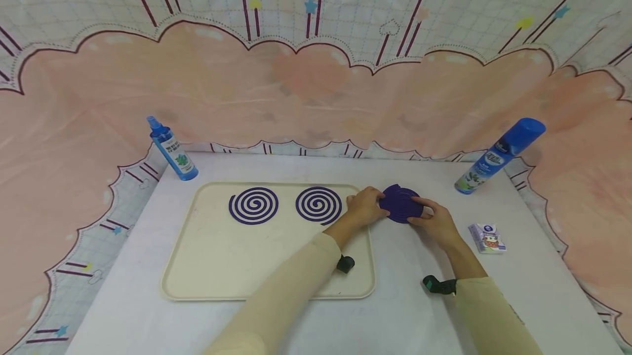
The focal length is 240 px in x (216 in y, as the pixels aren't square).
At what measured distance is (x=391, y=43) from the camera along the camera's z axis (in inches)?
16.04

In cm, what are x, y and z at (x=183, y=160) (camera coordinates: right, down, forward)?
(-33.8, -4.6, 57.6)

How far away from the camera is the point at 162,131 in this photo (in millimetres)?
502

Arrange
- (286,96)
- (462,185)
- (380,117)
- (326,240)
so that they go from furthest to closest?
(462,185)
(380,117)
(286,96)
(326,240)

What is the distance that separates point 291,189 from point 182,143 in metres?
0.33

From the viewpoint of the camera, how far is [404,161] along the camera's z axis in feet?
2.44

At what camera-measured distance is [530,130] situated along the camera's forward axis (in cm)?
47.7

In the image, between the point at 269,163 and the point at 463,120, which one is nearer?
the point at 463,120

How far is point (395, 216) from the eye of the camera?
0.60 metres

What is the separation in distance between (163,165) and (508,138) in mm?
839

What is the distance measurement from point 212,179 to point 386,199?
18.66 inches

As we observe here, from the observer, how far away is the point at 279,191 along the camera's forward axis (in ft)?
2.03

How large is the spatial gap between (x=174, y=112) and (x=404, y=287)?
2.154 feet

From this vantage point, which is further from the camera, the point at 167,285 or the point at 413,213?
the point at 413,213

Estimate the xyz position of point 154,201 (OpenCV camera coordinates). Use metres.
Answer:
(-0.409, 0.064, 0.576)

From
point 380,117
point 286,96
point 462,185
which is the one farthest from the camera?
point 462,185

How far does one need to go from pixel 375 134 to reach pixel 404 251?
331mm

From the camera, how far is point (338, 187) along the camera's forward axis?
0.64 metres

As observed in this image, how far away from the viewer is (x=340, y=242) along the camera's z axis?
1.489ft

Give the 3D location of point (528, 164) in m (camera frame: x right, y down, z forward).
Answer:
(0.570, -0.041, 0.653)

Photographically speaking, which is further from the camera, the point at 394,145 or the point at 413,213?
the point at 394,145

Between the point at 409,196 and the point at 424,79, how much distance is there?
1.013 ft

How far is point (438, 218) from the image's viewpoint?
0.52 meters
